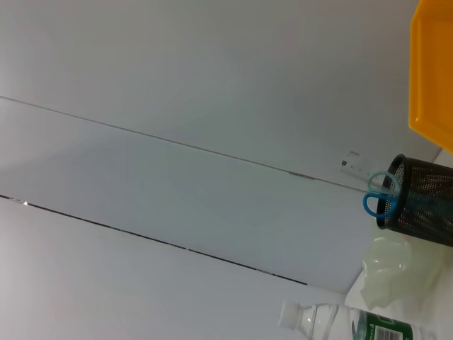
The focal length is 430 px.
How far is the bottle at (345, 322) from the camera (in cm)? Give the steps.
Real size ≈ 15.5 cm
Opposite edges: (279, 320), (413, 325)
Size in the image = √((413 - 279)² + (325 - 320)²) = 134 px
Distance from the camera = focal length · real size / size in the image = 430 · 15.5 / 134 = 49.7 cm
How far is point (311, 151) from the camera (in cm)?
72.6
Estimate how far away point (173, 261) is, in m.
1.084
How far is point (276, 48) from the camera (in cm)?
59.9
